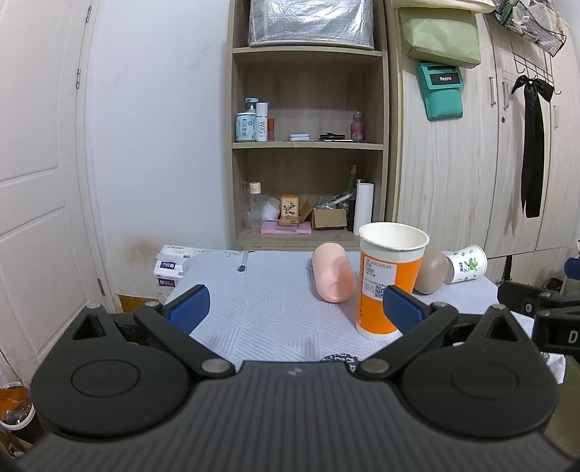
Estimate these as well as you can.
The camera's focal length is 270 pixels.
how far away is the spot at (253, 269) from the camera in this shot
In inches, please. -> 19.1 inches
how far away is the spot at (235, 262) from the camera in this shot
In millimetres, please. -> 515 millimetres
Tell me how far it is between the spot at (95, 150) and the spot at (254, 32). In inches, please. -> 38.8 inches
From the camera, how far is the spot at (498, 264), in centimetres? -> 82.2 centimetres
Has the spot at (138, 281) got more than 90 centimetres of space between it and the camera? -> yes
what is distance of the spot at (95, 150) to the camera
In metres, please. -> 1.048 metres
